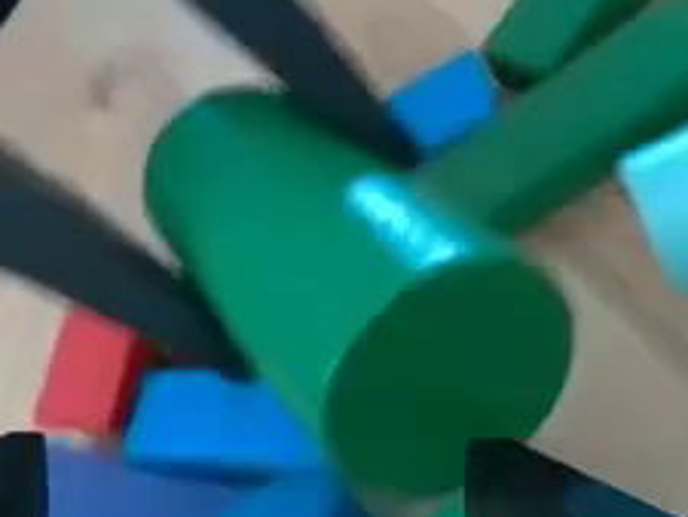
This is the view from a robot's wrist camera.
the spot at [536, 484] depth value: 3.8 in
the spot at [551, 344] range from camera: 4.3 in
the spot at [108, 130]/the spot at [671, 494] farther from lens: The spot at [108, 130]
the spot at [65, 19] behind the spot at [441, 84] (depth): 5.4 in
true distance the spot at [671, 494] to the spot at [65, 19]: 11.9 in
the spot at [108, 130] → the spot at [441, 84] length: 5.3 in
